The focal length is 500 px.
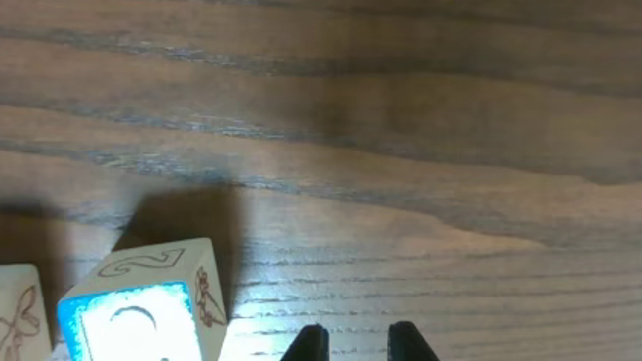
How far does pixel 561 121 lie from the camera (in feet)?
0.454

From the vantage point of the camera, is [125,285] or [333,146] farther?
[333,146]

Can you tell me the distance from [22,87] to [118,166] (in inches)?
1.23

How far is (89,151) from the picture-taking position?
5.42 inches

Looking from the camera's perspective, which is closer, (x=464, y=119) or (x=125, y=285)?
(x=125, y=285)

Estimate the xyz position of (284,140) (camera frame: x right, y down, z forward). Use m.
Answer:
(-0.010, -0.011, 0.138)

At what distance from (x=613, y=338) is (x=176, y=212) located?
14.2cm

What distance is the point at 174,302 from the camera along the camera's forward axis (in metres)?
0.115

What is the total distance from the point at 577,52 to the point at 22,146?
6.08 inches

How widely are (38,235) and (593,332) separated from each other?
0.170 metres

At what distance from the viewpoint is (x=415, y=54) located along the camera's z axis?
13.4cm

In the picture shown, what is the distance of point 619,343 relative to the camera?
0.154m

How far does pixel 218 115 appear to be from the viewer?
136 mm

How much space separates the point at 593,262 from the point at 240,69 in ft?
0.395

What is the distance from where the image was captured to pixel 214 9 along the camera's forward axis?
0.429 ft

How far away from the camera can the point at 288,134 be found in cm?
13.8

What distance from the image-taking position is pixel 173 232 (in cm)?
14.3

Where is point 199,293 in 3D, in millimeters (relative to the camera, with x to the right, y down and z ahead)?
(-30, 28, 124)

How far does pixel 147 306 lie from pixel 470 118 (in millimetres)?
97

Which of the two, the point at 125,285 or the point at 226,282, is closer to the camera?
the point at 125,285

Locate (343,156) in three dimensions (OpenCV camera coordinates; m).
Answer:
(0.007, -0.007, 0.139)
